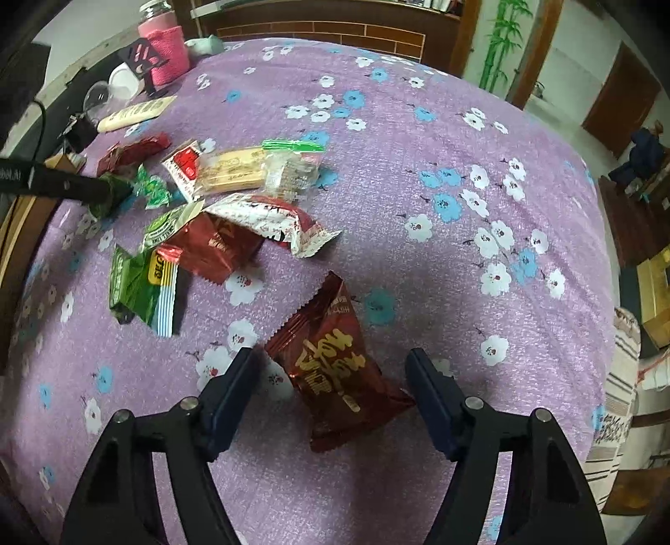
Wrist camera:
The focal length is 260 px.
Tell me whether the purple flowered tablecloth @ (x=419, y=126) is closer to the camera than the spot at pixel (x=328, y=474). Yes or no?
no
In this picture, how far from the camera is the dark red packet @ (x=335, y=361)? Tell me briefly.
Roughly 95 millimeters.
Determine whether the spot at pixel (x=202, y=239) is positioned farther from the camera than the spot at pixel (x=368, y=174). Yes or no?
no
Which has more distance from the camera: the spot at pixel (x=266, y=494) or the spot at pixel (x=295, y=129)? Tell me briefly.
The spot at pixel (x=295, y=129) lies farther out.
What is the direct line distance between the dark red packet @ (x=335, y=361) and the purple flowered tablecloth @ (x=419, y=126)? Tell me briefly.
Around 199 millimeters.
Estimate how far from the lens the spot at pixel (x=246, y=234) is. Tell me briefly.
Somewhere near 123 millimeters.
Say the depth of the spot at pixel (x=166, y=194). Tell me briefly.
I'd say 143 millimeters.
